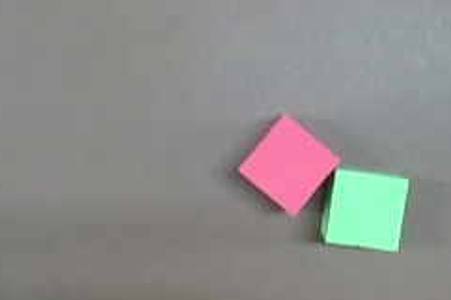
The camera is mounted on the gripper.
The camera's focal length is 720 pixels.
From the camera's viewpoint, would 'go right of the green block at (368, 204)' be a good hint for finding the pink block at (289, 166)?
=> no
If the pink block at (289, 166) is tapped gently on its left side as the camera sees it, so it shifts a bit, are the green block at (368, 204) and the pink block at (289, 166) further apart or closer together afterwards?
=> closer together
